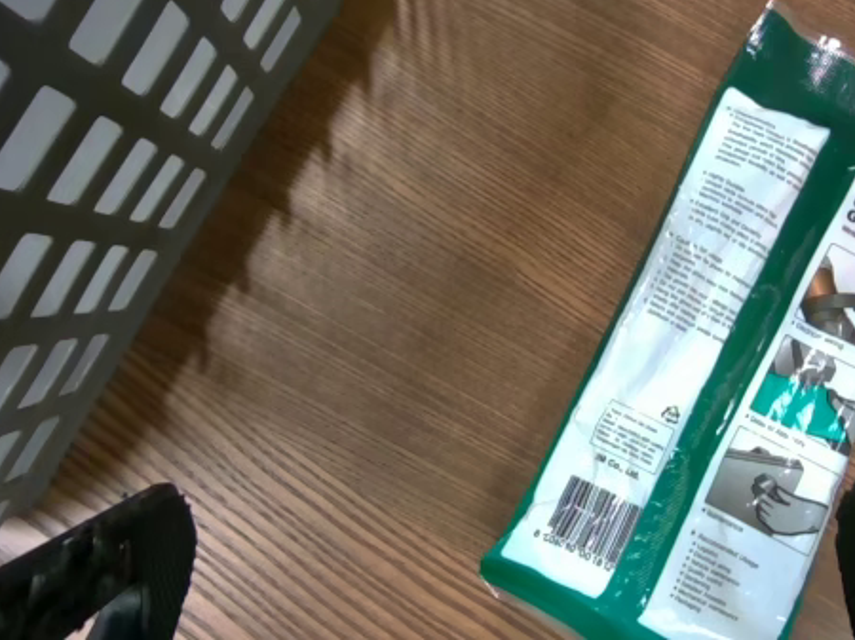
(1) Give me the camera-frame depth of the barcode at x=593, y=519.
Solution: 27 cm
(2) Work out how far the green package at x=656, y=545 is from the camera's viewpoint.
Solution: 27 cm
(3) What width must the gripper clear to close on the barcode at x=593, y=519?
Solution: 3 cm
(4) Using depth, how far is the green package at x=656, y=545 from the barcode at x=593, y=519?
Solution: 3 cm
